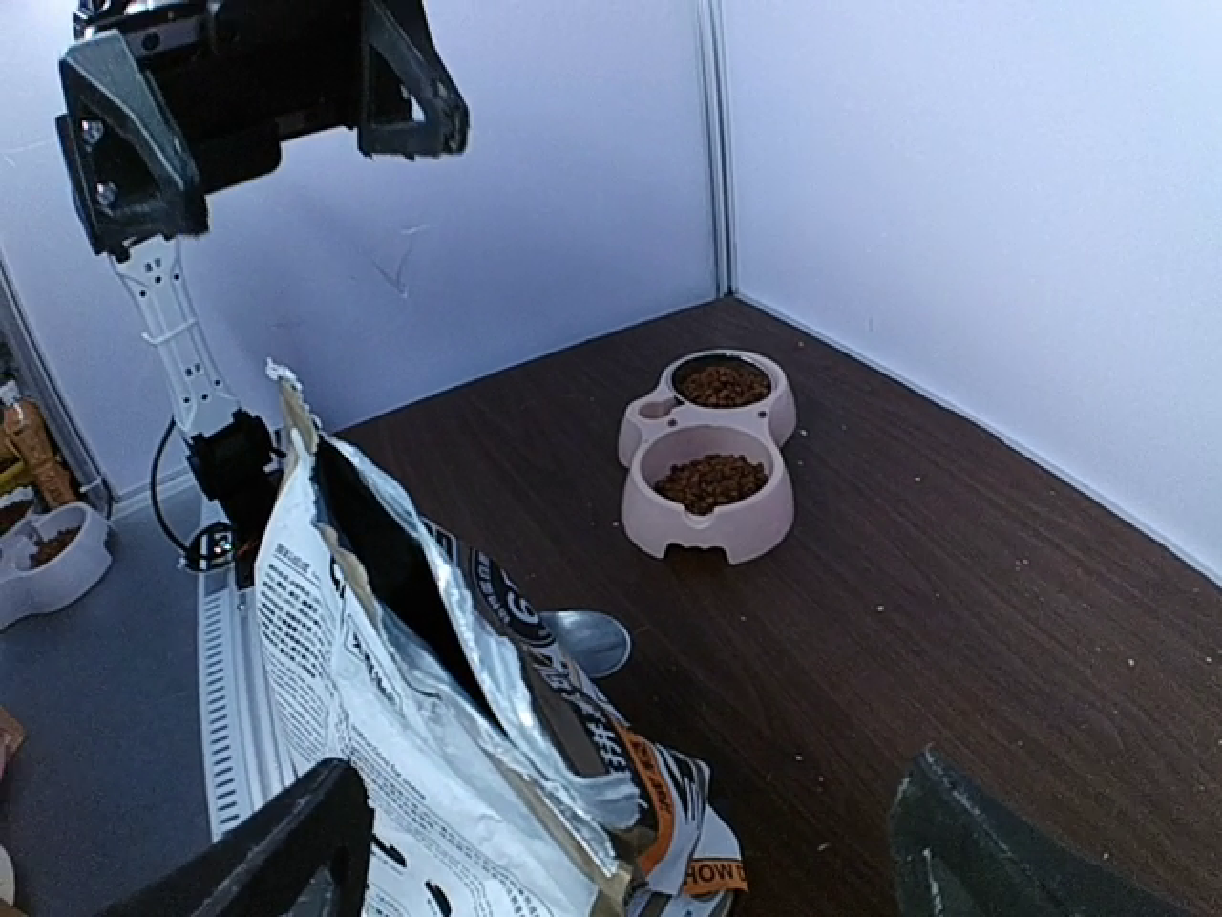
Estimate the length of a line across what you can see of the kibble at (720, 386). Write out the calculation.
True span ≈ 10.1 cm
Opposite edges: (678, 390), (770, 382)
Span in pixels = √((770 − 678)² + (390 − 382)²) = 92 px
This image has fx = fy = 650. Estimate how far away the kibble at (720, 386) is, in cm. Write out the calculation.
Distance from the camera = focal length × true span ÷ span in pixels = 650 × 10.1 ÷ 92 = 71.4 cm
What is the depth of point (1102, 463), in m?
0.549
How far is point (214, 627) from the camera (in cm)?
52.5
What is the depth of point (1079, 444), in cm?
57.1
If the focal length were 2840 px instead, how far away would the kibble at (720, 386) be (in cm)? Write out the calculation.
Distance from the camera = focal length × true span ÷ span in pixels = 2840 × 10.1 ÷ 92 = 311.8 cm
